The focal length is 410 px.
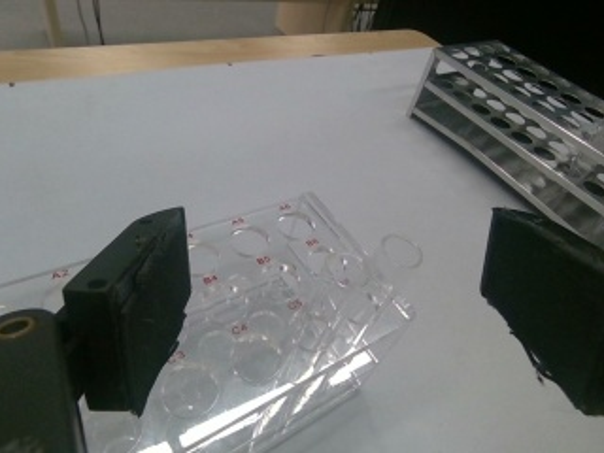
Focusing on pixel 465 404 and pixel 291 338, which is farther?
pixel 465 404

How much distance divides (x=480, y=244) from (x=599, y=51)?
2.626ft

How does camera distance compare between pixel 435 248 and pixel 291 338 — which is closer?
pixel 291 338

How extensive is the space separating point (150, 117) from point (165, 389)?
268mm

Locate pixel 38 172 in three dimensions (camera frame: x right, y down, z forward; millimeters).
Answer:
(-178, -36, 272)

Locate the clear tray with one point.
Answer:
(206, 321)

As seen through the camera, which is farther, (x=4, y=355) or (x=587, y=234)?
(x=587, y=234)

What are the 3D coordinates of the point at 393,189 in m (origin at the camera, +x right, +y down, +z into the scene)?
(0.075, -0.030, 0.340)

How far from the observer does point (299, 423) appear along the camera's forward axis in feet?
0.644

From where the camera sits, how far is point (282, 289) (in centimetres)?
16.3

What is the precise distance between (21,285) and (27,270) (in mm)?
97

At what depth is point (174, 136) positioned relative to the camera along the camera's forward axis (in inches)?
12.92

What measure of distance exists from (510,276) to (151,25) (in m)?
2.195

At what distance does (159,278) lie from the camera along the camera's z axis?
0.253 feet

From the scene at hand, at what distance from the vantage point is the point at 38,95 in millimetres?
330

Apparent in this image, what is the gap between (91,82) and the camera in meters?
0.358

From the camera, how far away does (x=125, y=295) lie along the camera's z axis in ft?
0.215

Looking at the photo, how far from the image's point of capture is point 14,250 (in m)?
0.228
